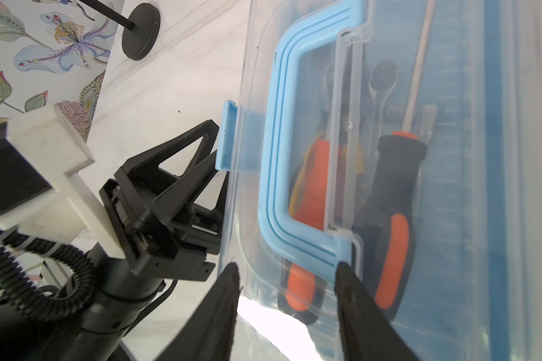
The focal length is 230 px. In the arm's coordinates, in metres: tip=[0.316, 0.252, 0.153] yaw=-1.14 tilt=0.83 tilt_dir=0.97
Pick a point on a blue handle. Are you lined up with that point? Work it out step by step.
Blue handle: at (281, 227)
Where the gripper would land if it went straight down: (310, 261)
Offset right in the picture ~ -0.016 m
Offset up in the picture ~ 0.015 m
Picture right, in the arm's axes = (cos(yaw), sin(yaw)) = (cos(-1.14), sin(-1.14)) = (0.418, -0.909)
Picture up, in the arm's axes = (-sin(yaw), cos(yaw)) = (0.909, 0.418)
Move = offset right * picture right + offset up * picture up = -0.016 * (0.418, -0.909) + 0.015 * (0.909, 0.418) = (0.007, 0.021) m
New position = tip + move = (0.316, 0.252) + (0.007, 0.021) = (0.323, 0.273) m
Length of the move = sqrt(0.007**2 + 0.021**2) = 0.022 m
Lined up (within 0.02 m)? 0.022 >= 0.02, so no
